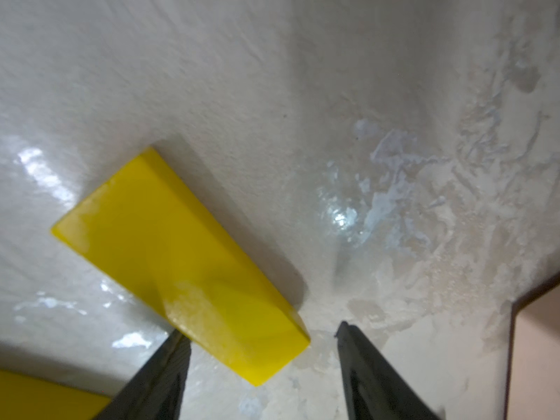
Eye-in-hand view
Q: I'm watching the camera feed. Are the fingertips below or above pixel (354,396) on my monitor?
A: above
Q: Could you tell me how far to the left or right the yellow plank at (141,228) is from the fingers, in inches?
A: left: 1.4 inches
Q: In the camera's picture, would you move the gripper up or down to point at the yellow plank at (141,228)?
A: up
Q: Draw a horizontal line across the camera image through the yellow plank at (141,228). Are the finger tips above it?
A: no
